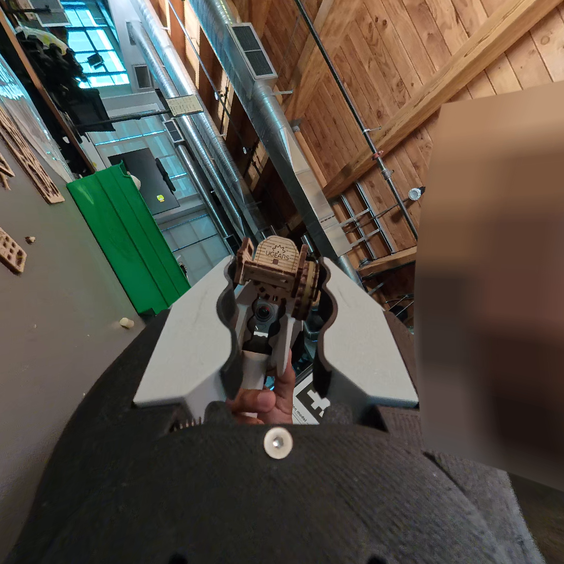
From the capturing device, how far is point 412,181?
2607 millimetres

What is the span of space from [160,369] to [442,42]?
3013mm

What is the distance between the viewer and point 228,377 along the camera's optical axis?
0.070 metres

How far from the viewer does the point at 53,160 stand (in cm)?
42.1

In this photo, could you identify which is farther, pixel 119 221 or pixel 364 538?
pixel 119 221

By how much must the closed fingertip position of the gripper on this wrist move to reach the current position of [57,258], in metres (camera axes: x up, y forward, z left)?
(0.007, 0.063, 0.205)

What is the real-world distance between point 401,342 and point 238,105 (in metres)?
5.295

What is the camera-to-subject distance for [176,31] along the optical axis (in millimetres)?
4416

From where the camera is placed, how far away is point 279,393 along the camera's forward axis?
226mm

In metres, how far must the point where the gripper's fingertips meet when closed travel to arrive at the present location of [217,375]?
0.096

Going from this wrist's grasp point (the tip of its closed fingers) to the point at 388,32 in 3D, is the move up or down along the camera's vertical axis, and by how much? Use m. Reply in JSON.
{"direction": "up", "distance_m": 2.284}

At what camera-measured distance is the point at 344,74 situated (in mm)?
2693

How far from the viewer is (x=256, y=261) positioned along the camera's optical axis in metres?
0.139

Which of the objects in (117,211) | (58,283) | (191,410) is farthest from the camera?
(117,211)

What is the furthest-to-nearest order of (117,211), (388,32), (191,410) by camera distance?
(388,32), (117,211), (191,410)

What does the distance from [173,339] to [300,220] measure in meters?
4.176

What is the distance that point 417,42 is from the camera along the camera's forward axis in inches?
80.56

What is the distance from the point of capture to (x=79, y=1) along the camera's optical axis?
498.3cm

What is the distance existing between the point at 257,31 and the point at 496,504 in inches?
188.90

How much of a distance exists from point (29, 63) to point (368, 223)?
11.341 feet

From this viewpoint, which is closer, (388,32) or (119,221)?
(119,221)

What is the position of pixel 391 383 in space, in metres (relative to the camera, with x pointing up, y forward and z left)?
(-0.028, 0.066, -0.031)

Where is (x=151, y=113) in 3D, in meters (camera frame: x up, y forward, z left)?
(1.800, 2.533, 1.401)

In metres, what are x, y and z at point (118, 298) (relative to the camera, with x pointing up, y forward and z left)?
(-0.024, 0.358, 0.247)

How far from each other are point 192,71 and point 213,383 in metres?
6.684

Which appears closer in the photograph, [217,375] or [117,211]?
[217,375]

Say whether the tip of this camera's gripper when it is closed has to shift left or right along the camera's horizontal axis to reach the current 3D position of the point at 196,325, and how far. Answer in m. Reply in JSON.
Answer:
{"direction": "left", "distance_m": 0.031}
